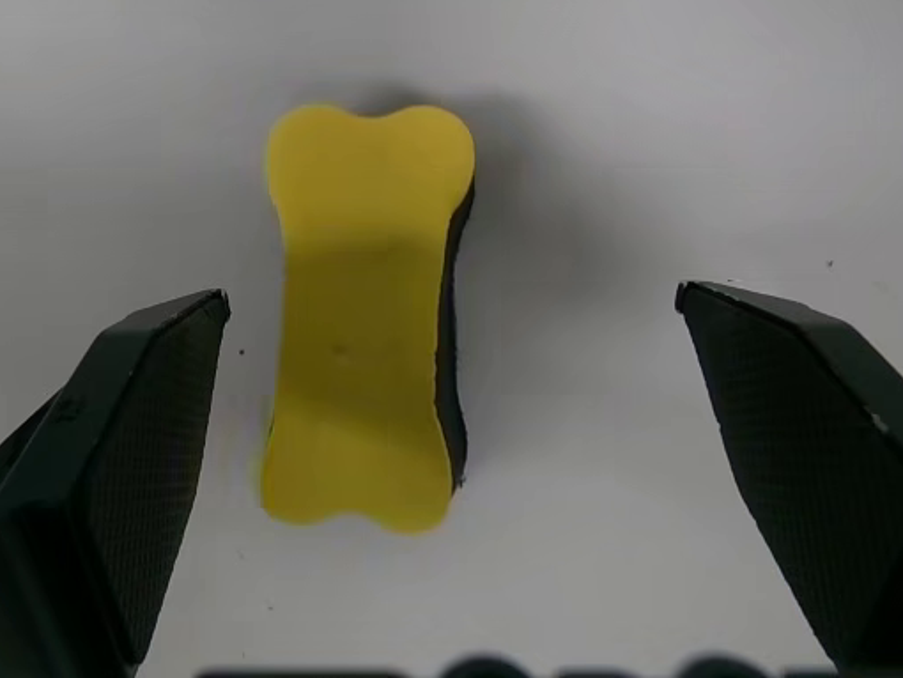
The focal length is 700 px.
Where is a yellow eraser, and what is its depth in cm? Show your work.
Position in the image: (370, 192)
Edge pixels: (365, 513), (371, 119)
Apparent span = √((371 - 365)² + (513 - 119)²) = 394 px
Real span ≈ 6.5 cm
Distance = focal length · real span / apparent span = 700 · 6.5 / 394 = 11.5 cm
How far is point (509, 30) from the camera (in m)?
0.14
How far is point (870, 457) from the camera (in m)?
0.07
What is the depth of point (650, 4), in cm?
13.8
